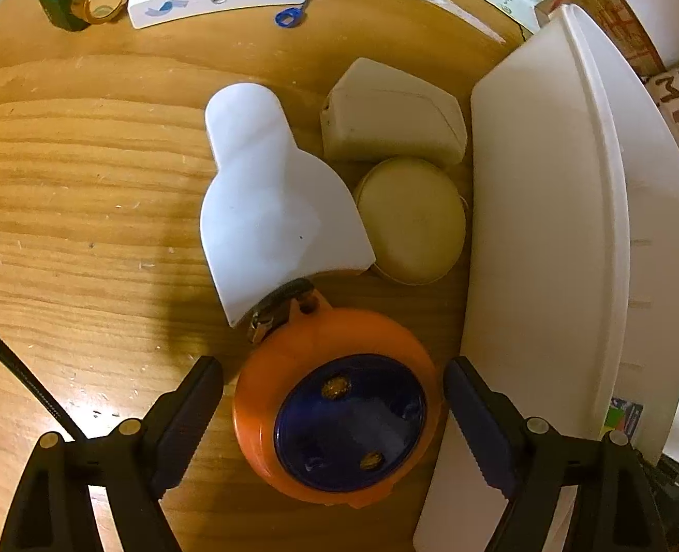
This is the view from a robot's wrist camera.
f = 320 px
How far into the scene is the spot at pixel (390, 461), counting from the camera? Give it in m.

0.100 metres

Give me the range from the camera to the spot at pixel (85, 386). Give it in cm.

9.6 centimetres

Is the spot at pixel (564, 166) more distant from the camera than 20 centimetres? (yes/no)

No

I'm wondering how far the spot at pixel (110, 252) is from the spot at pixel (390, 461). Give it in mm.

131 millimetres

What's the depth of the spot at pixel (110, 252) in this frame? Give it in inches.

3.9 inches

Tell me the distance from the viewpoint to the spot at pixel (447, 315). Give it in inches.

5.8 inches

